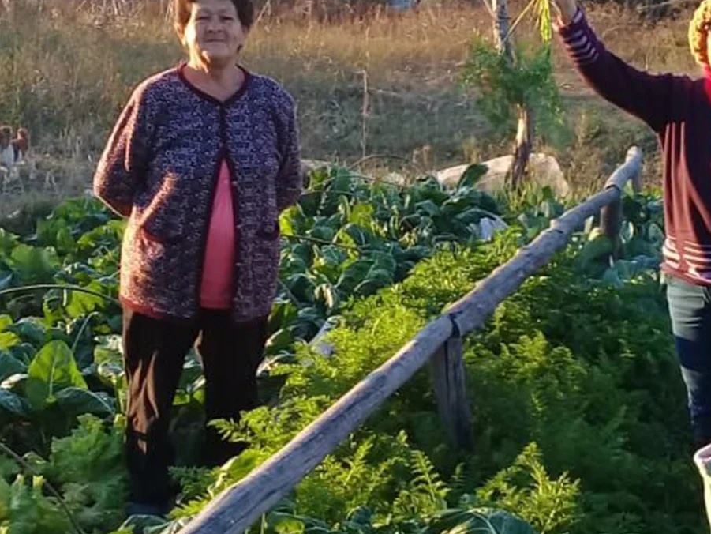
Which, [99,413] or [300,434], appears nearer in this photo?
[300,434]

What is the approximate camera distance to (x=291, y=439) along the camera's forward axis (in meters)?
3.43

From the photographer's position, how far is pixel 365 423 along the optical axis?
407 cm

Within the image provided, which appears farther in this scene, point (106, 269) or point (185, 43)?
point (106, 269)

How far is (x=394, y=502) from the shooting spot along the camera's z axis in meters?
3.41

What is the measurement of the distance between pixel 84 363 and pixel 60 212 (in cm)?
274

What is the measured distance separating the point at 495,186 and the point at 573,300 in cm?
474

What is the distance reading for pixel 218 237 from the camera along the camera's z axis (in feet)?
13.3

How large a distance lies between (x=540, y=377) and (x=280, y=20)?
16093mm

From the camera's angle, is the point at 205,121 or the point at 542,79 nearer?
the point at 205,121

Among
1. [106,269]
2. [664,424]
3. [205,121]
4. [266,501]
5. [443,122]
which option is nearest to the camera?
[266,501]

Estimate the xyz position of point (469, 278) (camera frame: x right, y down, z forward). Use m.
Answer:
(0.43, 0.04, 5.01)

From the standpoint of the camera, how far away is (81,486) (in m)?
4.30

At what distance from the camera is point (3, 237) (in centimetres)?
757

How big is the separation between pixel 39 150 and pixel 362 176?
162 inches

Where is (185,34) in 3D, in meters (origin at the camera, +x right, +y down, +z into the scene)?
(-0.52, -0.71, 4.07)

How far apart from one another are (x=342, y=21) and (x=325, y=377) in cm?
1681

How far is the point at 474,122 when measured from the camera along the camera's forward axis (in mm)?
15114

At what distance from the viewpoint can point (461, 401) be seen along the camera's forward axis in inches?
157

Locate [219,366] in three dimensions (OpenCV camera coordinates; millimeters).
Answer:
(-435, 318, 4284)

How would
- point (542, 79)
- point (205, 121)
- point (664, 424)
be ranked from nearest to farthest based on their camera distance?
point (205, 121) < point (664, 424) < point (542, 79)

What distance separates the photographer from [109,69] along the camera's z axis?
13.7 metres

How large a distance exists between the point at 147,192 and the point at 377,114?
1166 cm
